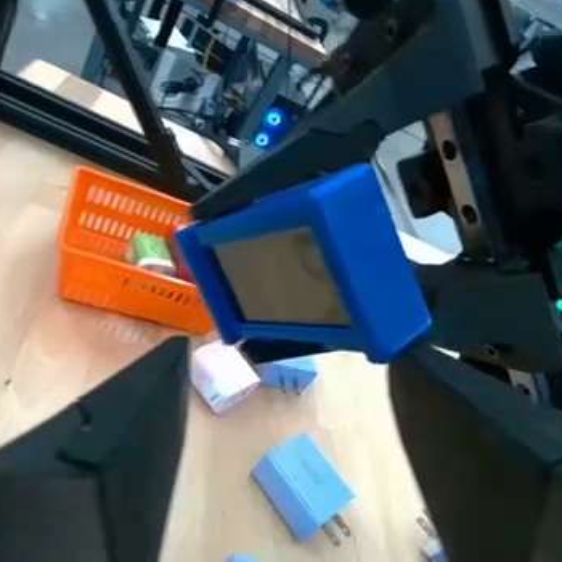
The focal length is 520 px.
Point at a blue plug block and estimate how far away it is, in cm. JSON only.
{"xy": [302, 484], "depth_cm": 34.0}
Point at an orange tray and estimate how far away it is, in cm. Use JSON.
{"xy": [116, 209], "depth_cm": 45.9}
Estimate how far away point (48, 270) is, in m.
0.412
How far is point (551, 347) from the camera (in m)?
0.138
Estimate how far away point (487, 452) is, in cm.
7.0
